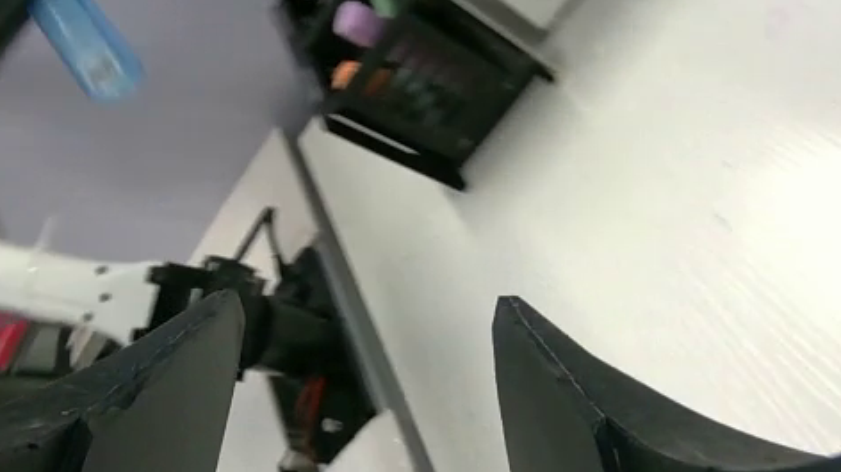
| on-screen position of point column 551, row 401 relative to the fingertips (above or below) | Below |
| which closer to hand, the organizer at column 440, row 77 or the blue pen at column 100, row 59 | The blue pen |
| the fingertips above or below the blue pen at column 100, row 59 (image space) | Below |
